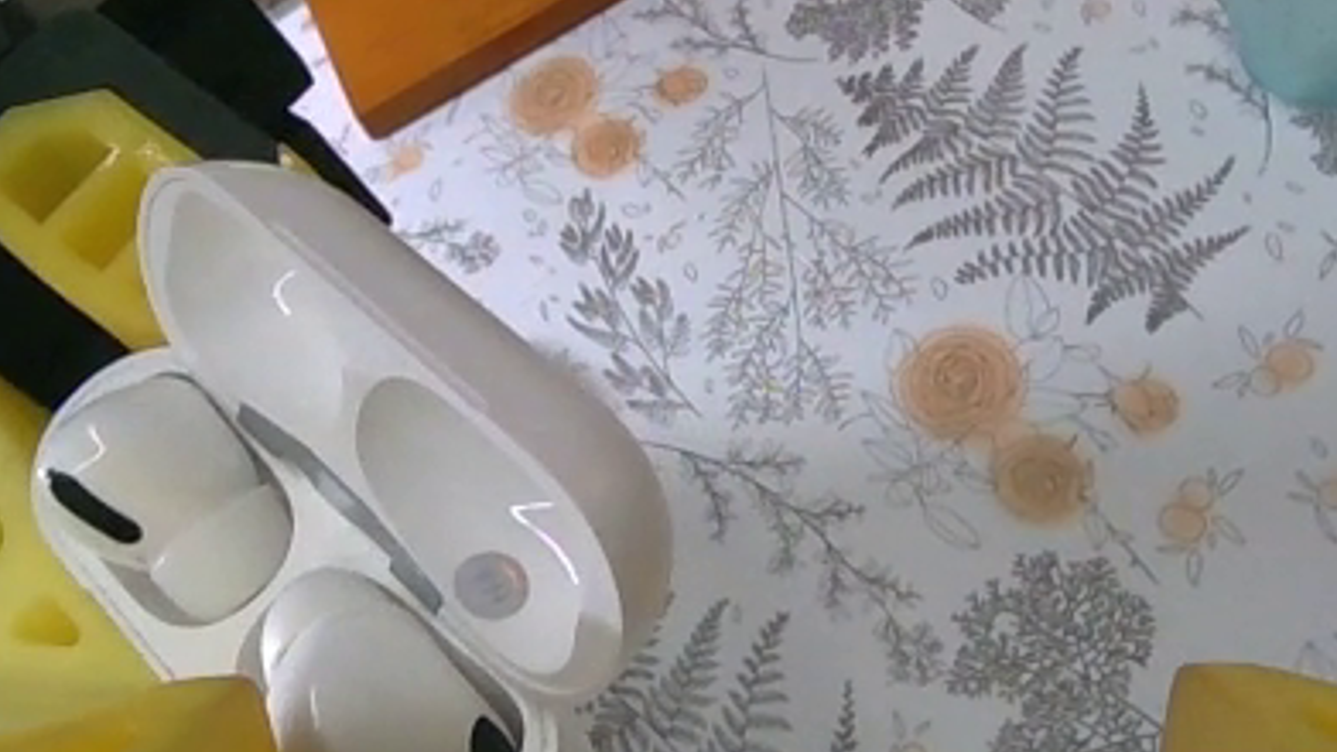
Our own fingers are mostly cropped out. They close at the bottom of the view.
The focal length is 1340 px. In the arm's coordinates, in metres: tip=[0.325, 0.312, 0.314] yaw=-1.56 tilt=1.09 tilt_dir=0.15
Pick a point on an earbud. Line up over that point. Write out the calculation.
Earbud: pixel (152, 476)
Going straight down, the gripper lands: below the image
Offset right in the image ≈ -0.050 m
Offset up in the image ≈ 0.026 m
Image right, in the arm's axes = (cos(yaw), sin(yaw)) = (cos(-1.56), sin(-1.56)) = (0.011, -1.000)
Image up, in the arm's axes = (-sin(yaw), cos(yaw)) = (1.000, 0.011)
Move = offset right × image right + offset up × image up = -0.050 × (0.011, -1.000) + 0.026 × (1.000, 0.011) = (0.025, 0.050) m
Target = tip + move = (0.325, 0.312) + (0.025, 0.050) = (0.350, 0.362) m
Length of the move = √(0.025² + 0.050²) = 0.056 m
Lined up to begin with (within 0.02 m)? 0.056 ≥ 0.02, so no
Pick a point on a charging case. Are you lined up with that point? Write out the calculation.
Charging case: pixel (446, 470)
Going straight down, the gripper lands: below the image
Offset right in the image ≈ -0.019 m
Offset up in the image ≈ 0.020 m
Image right, in the arm's axes = (cos(yaw), sin(yaw)) = (cos(-1.56), sin(-1.56)) = (0.011, -1.000)
Image up, in the arm's axes = (-sin(yaw), cos(yaw)) = (1.000, 0.011)
Move = offset right × image right + offset up × image up = -0.019 × (0.011, -1.000) + 0.020 × (1.000, 0.011) = (0.020, 0.019) m
Target = tip + move = (0.325, 0.312) + (0.020, 0.019) = (0.345, 0.331) m
Length of the move = √(0.020² + 0.019²) = 0.028 m
Lined up (within 0.02 m)? 0.028 ≥ 0.02, so no
